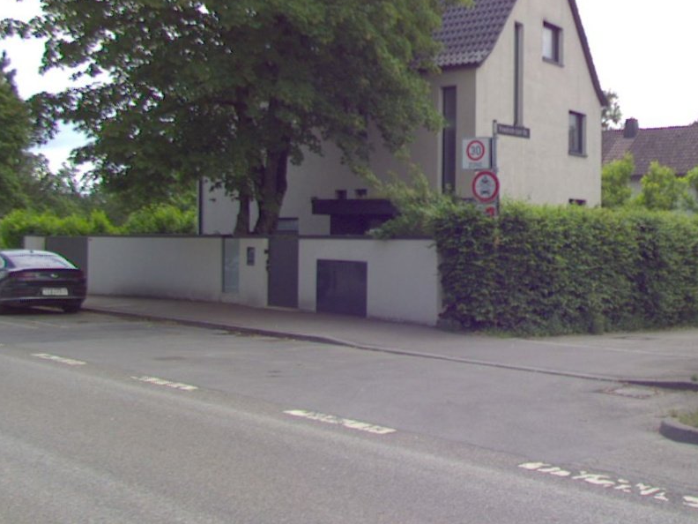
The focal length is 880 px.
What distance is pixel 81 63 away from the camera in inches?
728

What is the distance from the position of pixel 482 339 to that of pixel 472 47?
11.5 m

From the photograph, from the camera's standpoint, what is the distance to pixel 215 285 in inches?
880

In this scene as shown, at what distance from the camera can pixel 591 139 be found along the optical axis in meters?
28.8

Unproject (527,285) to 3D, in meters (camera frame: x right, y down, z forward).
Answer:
(3.37, 0.44, 16.32)

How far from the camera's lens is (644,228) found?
20.1 meters

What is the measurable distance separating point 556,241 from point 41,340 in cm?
922

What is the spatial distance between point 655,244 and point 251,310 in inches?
378

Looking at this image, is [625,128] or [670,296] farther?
[625,128]

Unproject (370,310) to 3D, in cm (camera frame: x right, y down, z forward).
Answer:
(48, 92, 1757)

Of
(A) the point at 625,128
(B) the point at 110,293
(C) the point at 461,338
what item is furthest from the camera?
(A) the point at 625,128

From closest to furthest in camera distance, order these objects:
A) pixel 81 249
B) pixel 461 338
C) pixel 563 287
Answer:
pixel 461 338 → pixel 563 287 → pixel 81 249

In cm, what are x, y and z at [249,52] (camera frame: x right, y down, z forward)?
(-196, -419, 1863)

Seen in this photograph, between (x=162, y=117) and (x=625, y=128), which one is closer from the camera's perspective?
(x=162, y=117)

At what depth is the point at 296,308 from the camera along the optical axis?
19656mm

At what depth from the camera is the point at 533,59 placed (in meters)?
25.8

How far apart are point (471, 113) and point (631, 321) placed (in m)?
7.46

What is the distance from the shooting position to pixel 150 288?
25008 millimetres

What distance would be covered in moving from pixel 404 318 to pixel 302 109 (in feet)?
15.0

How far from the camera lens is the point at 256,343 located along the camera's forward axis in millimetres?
15511

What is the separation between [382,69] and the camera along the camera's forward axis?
64.4 feet

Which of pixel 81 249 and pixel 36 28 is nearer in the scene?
pixel 36 28

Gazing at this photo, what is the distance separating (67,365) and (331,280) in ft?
23.8
